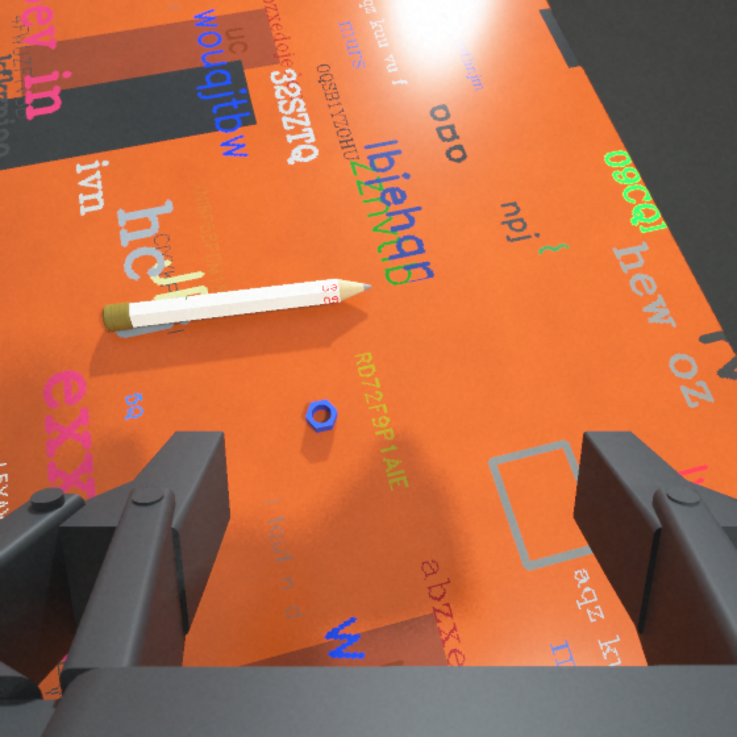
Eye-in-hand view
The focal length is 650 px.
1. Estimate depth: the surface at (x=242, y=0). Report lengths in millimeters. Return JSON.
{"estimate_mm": 315}
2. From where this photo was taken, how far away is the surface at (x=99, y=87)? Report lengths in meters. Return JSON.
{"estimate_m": 0.290}
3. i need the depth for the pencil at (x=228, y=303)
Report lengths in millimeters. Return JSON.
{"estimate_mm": 236}
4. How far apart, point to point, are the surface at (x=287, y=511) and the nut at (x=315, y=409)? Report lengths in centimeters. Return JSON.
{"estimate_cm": 3.6}
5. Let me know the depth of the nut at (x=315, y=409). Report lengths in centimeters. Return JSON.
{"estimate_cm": 22.7}
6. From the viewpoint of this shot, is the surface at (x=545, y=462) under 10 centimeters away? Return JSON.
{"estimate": false}
